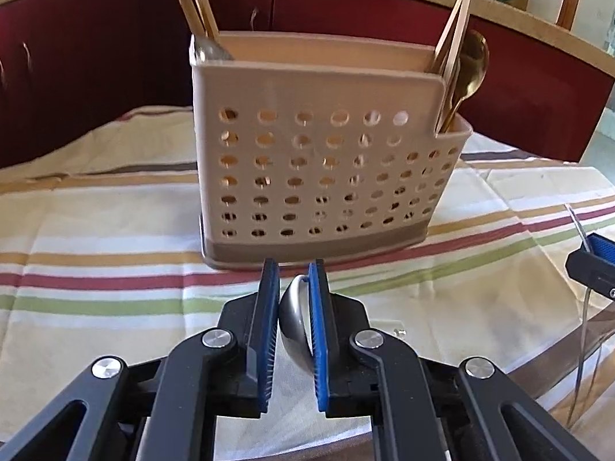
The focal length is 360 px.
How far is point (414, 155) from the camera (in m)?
0.214
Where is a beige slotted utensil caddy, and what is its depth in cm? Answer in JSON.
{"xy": [321, 152], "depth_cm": 19.1}
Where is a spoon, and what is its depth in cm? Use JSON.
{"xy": [475, 54], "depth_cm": 21.7}
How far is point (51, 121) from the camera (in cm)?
58.9
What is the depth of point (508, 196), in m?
0.346
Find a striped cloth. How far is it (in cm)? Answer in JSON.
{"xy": [1, 280], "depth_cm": 18.9}
